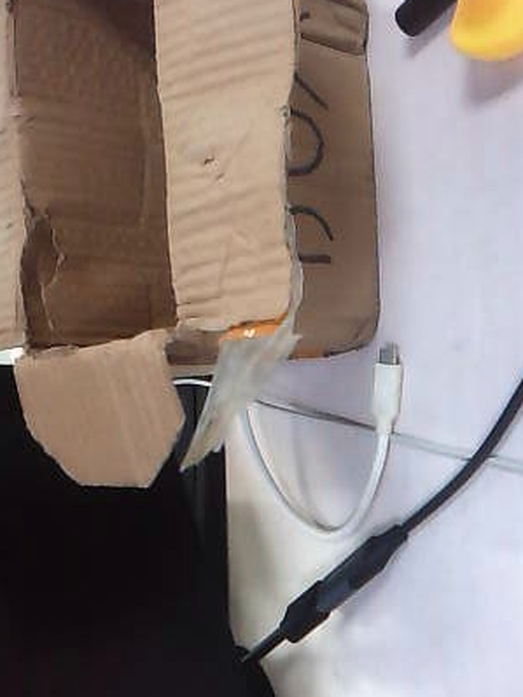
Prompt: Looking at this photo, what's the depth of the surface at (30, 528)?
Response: 15.3 in

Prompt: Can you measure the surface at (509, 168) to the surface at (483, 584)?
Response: 6.4 in

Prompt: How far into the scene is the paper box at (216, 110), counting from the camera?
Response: 10.3 in

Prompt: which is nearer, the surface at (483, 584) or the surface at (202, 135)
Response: the surface at (202, 135)

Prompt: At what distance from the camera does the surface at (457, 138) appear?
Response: 13.1 in

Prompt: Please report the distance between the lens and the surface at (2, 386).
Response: 17.2 in

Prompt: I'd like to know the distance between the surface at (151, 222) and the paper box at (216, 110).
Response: 5.3 in

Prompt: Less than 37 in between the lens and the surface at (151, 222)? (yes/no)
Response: yes

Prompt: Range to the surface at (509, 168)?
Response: 12.1 in

